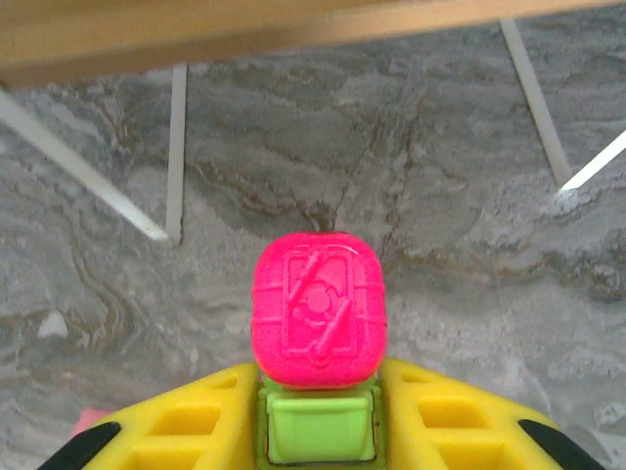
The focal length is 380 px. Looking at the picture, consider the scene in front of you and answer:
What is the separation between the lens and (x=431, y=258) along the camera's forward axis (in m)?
0.257

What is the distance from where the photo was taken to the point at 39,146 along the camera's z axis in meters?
0.163

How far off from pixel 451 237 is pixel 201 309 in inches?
6.95

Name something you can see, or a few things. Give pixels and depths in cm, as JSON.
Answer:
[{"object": "light-brown wooden shelf board", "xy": [245, 29], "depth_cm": 12.9}, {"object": "grey marbled tabletop", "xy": [460, 294], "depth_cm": 24.7}, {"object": "blocky plastic toy", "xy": [318, 308], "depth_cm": 6.9}]

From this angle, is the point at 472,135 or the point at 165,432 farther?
the point at 472,135

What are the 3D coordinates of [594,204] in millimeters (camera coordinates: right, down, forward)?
(193, -22, 260)

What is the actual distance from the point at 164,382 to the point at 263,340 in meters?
0.209

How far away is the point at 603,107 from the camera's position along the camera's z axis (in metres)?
0.286

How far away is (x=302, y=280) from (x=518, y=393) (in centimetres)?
21.5

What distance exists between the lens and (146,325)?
0.843 feet

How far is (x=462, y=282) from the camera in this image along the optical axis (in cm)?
24.9

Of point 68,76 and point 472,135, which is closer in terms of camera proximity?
point 68,76

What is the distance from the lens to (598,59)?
0.302m

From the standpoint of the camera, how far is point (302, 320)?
0.068 m

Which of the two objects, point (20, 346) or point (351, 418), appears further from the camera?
point (20, 346)

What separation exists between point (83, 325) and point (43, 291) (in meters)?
0.044

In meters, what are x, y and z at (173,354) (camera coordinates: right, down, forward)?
(-0.092, 0.078, 0.249)

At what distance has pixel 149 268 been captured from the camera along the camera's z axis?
0.271 metres
